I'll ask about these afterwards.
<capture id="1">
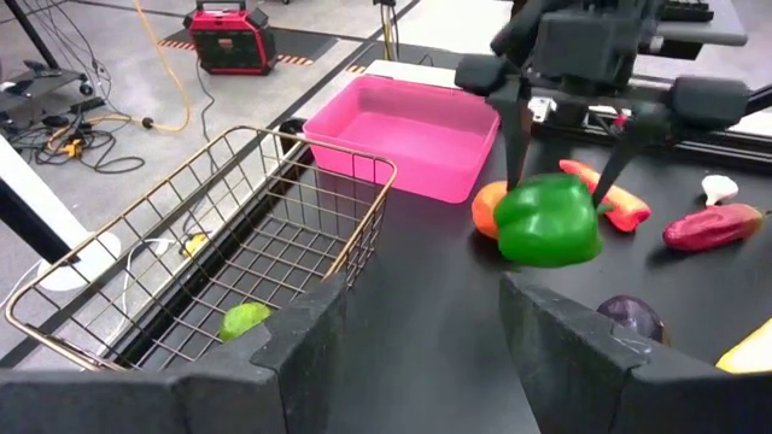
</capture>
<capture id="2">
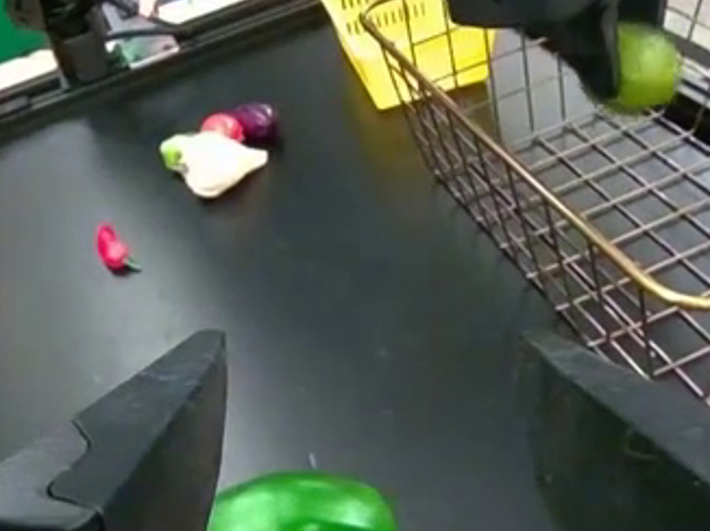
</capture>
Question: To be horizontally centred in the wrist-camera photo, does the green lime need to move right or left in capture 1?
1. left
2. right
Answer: 2. right

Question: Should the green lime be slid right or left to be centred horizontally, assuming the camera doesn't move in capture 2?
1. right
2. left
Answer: 2. left

